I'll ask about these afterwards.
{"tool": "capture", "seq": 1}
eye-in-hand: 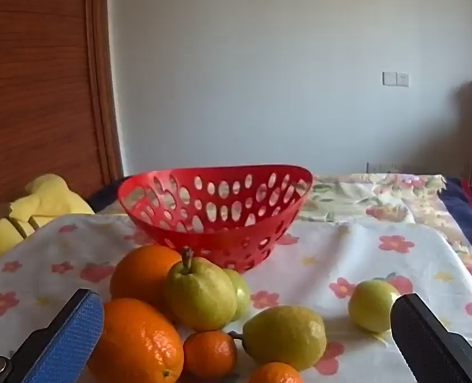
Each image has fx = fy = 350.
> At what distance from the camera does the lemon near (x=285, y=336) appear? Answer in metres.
0.25 m.
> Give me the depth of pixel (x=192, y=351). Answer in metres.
0.25 m.
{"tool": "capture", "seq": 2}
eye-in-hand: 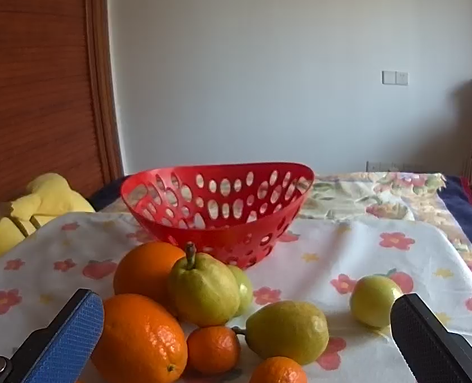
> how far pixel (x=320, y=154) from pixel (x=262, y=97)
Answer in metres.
0.53 m.
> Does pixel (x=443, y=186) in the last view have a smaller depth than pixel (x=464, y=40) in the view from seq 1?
Yes.
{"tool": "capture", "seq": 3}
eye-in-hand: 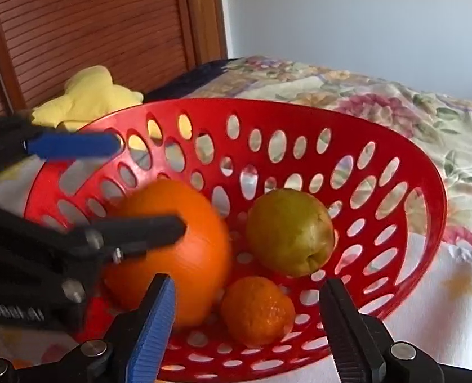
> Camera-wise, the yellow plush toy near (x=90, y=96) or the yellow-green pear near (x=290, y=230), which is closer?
The yellow-green pear.
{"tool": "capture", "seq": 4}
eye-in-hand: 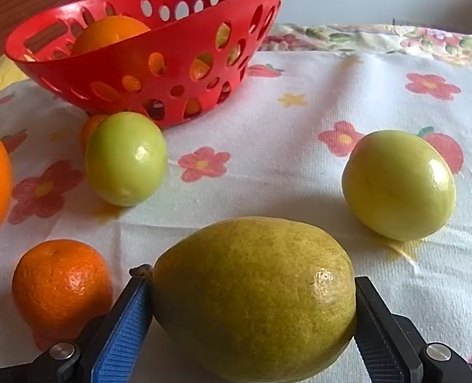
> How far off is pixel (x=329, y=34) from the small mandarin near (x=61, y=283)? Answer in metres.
1.22 m.
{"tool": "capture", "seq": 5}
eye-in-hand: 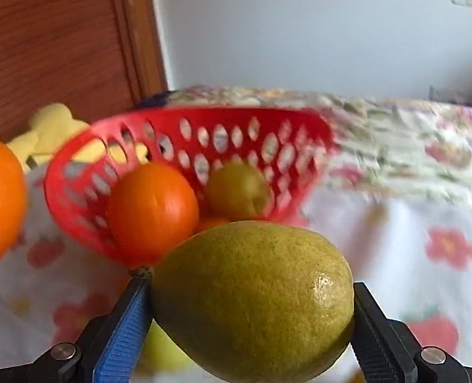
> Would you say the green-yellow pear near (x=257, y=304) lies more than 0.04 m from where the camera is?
Yes.
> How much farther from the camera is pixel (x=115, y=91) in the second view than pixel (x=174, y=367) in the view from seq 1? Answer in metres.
2.14 m.
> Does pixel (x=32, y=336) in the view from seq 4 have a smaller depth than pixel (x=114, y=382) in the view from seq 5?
No.
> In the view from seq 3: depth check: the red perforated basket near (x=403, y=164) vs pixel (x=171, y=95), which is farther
Pixel (x=171, y=95).
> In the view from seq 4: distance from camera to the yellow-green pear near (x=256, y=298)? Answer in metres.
0.09 m.
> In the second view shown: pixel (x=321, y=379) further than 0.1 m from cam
Yes.
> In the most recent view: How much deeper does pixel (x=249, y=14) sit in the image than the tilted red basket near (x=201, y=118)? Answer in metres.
1.53 m.
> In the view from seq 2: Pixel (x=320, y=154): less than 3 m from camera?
Yes.
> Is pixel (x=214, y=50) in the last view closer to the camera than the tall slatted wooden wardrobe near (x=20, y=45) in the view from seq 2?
No.
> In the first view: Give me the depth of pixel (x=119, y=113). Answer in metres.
2.42 m.
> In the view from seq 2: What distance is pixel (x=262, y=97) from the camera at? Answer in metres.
2.16 m.
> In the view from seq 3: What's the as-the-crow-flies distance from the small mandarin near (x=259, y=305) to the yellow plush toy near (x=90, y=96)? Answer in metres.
0.63 m.
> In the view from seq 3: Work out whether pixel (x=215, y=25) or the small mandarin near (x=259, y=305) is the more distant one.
Pixel (x=215, y=25).
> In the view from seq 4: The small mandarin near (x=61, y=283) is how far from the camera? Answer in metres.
0.12 m.
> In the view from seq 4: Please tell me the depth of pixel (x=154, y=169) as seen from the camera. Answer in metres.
0.18 m.
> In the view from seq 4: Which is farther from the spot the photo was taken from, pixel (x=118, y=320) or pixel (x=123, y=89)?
Pixel (x=123, y=89).
